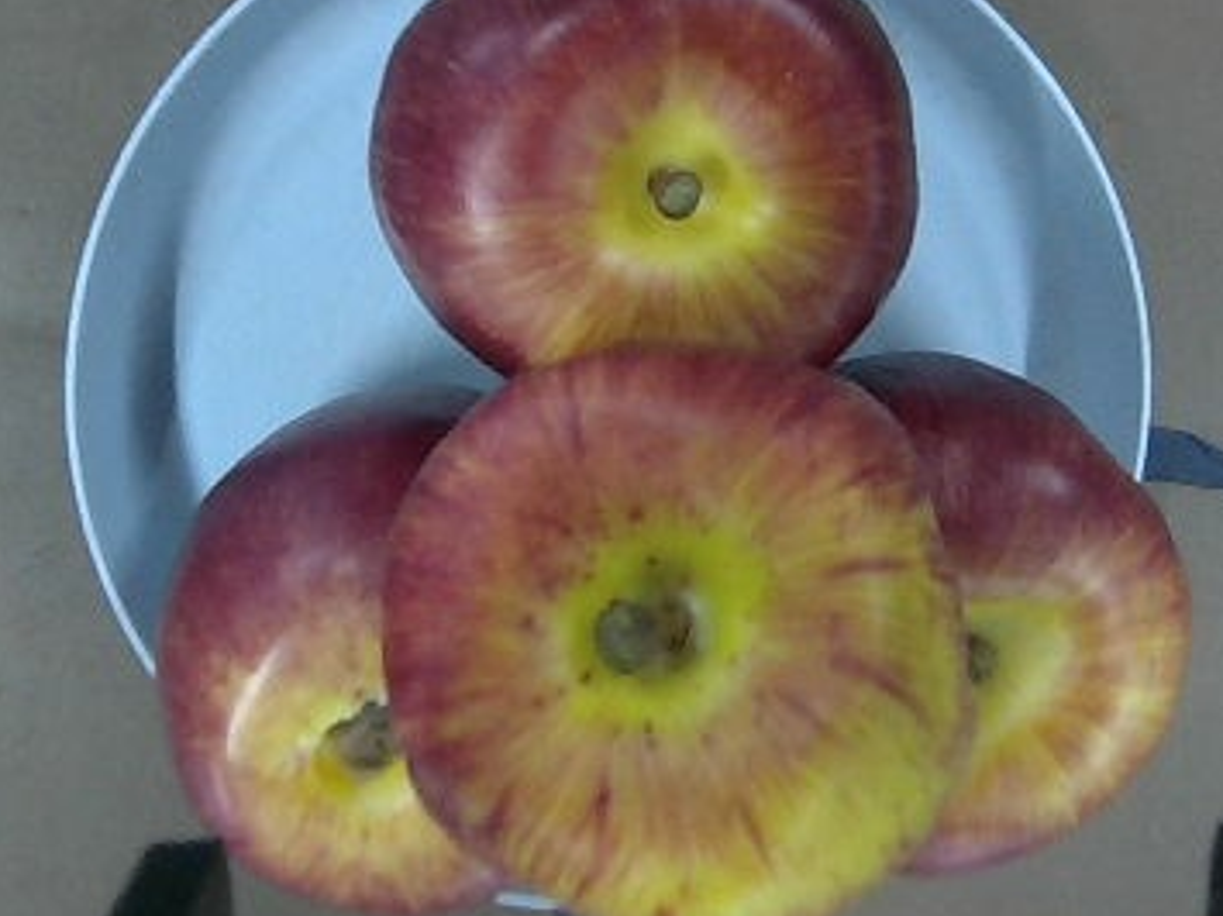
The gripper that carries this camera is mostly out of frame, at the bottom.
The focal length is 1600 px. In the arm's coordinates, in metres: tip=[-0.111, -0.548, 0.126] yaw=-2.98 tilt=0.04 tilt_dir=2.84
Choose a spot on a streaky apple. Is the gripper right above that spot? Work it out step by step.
Streaky apple: at (642, 122)
Spot straight below the gripper: (712, 873)
Error right in the picture ~ -0.002 m
Error up in the picture ~ 0.074 m
Picture right, in the arm's axes = (cos(yaw), sin(yaw)) = (cos(-2.98), sin(-2.98)) = (-0.987, -0.161)
Picture up, in the arm's axes = (-sin(yaw), cos(yaw)) = (0.161, -0.987)
Move = error right * picture right + error up * picture up = -0.002 * (-0.987, -0.161) + 0.074 * (0.161, -0.987) = (0.014, -0.073) m
Target = tip + move = (-0.111, -0.548) + (0.014, -0.073) = (-0.097, -0.621) m
Length of the move = sqrt(0.014**2 + (-0.073)**2) = 0.074 m
Lined up (within 0.02 m)? 0.074 >= 0.02, so no
